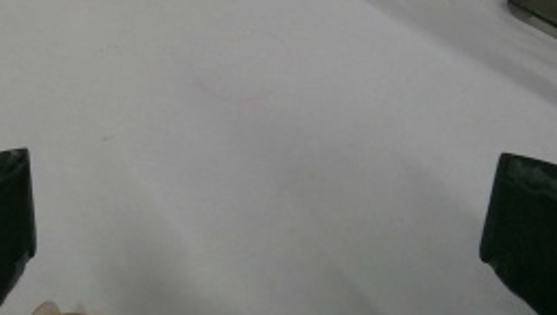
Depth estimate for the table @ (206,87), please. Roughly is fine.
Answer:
Approximately 172 millimeters.
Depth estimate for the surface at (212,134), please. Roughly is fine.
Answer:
Approximately 159 millimeters.
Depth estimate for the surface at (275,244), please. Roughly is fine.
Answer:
Approximately 137 millimeters.
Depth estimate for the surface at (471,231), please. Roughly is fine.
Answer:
Approximately 140 millimeters.
